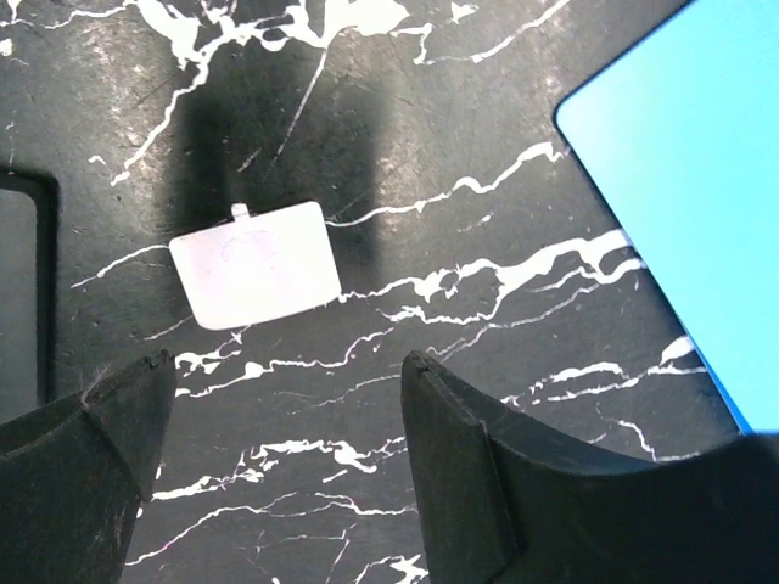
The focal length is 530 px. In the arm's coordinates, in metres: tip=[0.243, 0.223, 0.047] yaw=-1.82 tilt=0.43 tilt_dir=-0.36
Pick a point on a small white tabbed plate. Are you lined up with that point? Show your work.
Small white tabbed plate: at (255, 264)
Going straight down, the gripper lands at: (281, 307)
Offset right in the picture ≈ -0.008 m
Offset up in the picture ≈ 0.016 m
Picture right, in the arm's axes = (cos(yaw), sin(yaw)) = (cos(-1.82), sin(-1.82)) = (-0.247, -0.969)
Picture up, in the arm's axes = (-sin(yaw), cos(yaw)) = (0.969, -0.247)
Move = offset right * picture right + offset up * picture up = -0.008 * (-0.247, -0.969) + 0.016 * (0.969, -0.247) = (0.017, 0.004) m
Goal = tip + move = (0.243, 0.223) + (0.017, 0.004) = (0.260, 0.227) m
Distance to move = sqrt(0.017^2 + 0.004^2) = 0.017 m
Lined up (within 0.02 m)? 0.017 < 0.02, so yes
